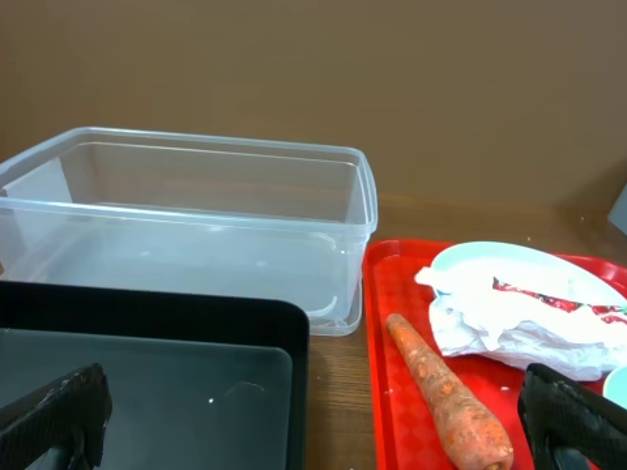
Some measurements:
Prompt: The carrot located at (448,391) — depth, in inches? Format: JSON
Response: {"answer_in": 10.9}

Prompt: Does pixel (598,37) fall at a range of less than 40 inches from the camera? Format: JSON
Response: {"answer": true}

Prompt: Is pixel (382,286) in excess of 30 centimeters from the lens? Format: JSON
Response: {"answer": true}

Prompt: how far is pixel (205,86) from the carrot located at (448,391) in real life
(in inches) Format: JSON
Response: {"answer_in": 18.8}

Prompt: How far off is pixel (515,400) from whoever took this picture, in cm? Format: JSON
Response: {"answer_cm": 30.6}

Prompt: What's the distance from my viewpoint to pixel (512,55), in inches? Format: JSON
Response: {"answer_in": 20.5}

